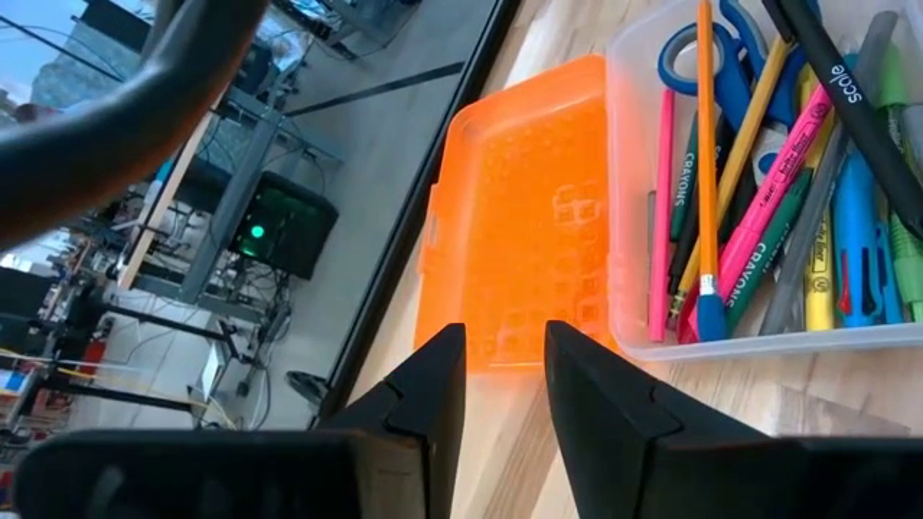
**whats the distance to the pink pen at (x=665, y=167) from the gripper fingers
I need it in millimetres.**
The fingertips are 199 mm from the pink pen at (x=665, y=167).

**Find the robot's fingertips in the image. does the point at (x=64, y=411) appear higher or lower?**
The point at (x=64, y=411) is lower in the image.

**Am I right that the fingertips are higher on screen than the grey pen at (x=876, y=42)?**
No.

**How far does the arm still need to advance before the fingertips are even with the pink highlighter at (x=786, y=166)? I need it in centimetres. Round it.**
Roughly 11 cm.

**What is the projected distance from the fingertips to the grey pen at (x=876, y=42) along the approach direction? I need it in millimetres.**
121 mm forward.

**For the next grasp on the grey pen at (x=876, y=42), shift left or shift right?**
The grey pen at (x=876, y=42)? right.

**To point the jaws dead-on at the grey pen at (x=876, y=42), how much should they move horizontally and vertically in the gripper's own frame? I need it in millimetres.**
The in-plane displacement from the gripper axis to the grey pen at (x=876, y=42) amounts to 164 mm to the right and 77 mm up.

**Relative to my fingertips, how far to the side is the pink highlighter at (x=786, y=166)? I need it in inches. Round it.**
Close to 5 in to the right.

